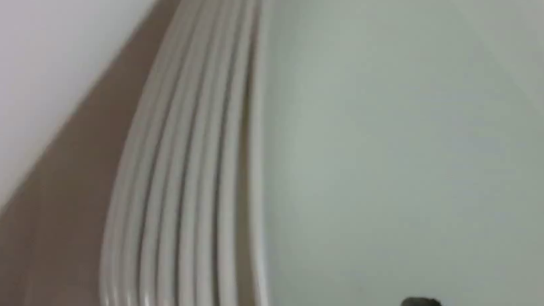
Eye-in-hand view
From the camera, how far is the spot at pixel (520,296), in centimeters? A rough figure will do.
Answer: 27 centimeters
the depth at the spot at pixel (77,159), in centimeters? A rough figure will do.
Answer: 21 centimeters
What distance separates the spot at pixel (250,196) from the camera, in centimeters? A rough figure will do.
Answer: 16 centimeters
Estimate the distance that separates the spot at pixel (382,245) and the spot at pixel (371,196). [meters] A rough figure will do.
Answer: 0.02 meters
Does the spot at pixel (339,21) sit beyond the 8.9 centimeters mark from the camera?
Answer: yep
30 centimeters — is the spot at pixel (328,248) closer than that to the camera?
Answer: yep
